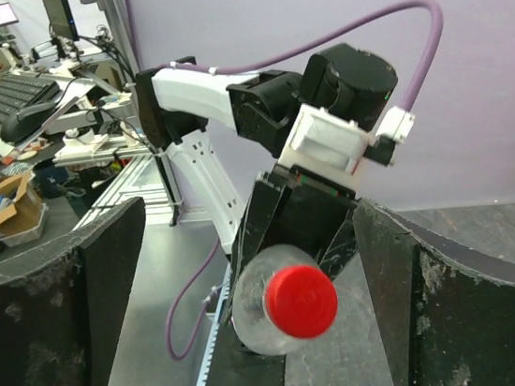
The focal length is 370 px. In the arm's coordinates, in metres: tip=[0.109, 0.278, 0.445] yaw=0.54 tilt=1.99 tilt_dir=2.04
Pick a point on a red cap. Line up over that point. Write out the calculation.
Red cap: pixel (300, 296)
Spot straight below the gripper: (265, 286)
Error right in the picture ≈ 0.016 m
Error up in the picture ≈ -0.008 m
Picture right, in the arm's axes = (cos(yaw), sin(yaw)) = (cos(0.54), sin(0.54)) = (0.858, 0.514)
Picture up, in the arm's axes = (-sin(yaw), cos(yaw)) = (-0.514, 0.858)
Move = error right × picture right + error up × picture up = 0.016 × (0.858, 0.514) + (-0.008) × (-0.514, 0.858) = (0.018, 0.001) m
Target = tip + move = (0.109, 0.278) + (0.018, 0.001) = (0.127, 0.279) m
Distance to move = √(0.018² + 0.001²) = 0.018 m
Lined up before the move (within 0.02 m)? 0.018 < 0.02, so yes
